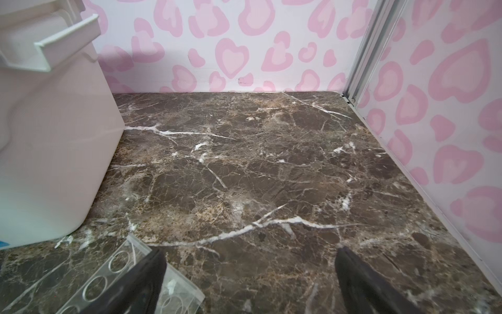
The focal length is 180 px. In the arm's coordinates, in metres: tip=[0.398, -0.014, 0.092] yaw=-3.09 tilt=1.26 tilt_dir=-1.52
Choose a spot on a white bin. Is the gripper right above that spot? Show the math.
White bin: at (61, 123)
Going straight down, the gripper lands at: (247, 293)
Offset right in the image ≈ -0.174 m
Offset up in the image ≈ 0.108 m
Image right, in the arm's axes = (cos(yaw), sin(yaw)) = (cos(-3.09), sin(-3.09)) = (-0.999, -0.052)
Image up, in the arm's axes = (-sin(yaw), cos(yaw)) = (0.052, -0.999)
Move = offset right × image right + offset up × image up = -0.174 × (-0.999, -0.052) + 0.108 × (0.052, -0.999) = (0.179, -0.099) m
Goal = tip + move = (0.398, -0.014) + (0.179, -0.099) = (0.577, -0.113) m
Length of the move = √(0.179² + (-0.099)²) = 0.205 m
Lined up (within 0.02 m)? 0.205 ≥ 0.02, so no
